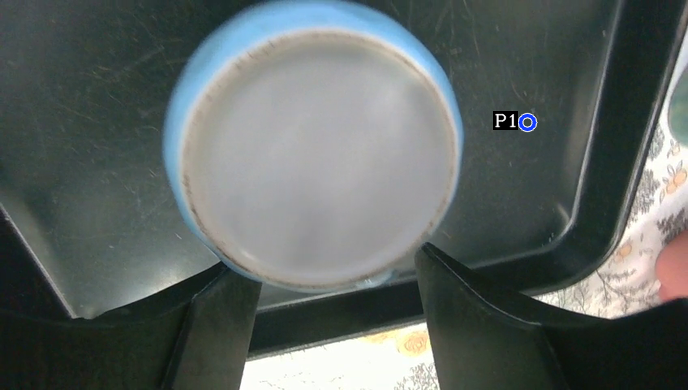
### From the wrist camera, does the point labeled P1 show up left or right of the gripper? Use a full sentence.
Relative to my fingers, the point labeled P1 is on my right.

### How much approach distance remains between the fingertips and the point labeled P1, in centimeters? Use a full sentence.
Moving straight along its axis, the tool tip reaches the level of the point labeled P1 after 7.5 centimeters.

